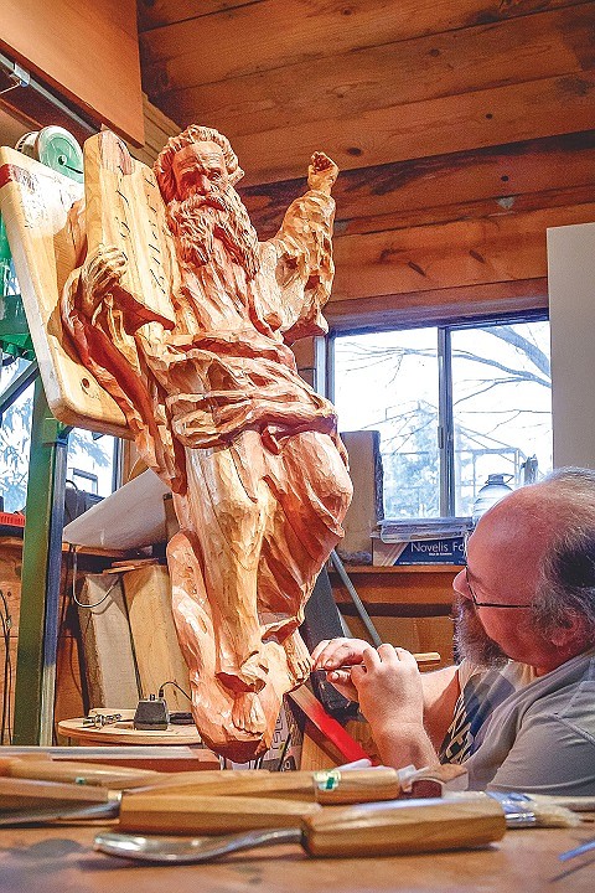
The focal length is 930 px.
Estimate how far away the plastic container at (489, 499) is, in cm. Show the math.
Endpoints: (472, 514), (512, 477)
Real size: about 16.0 cm
Apparent size = sqrt((512 - 472)^2 + (514 - 477)^2) = 54 px
Depth = focal length * real size / apparent size = 930 * 16.0 / 54 = 275.6 cm
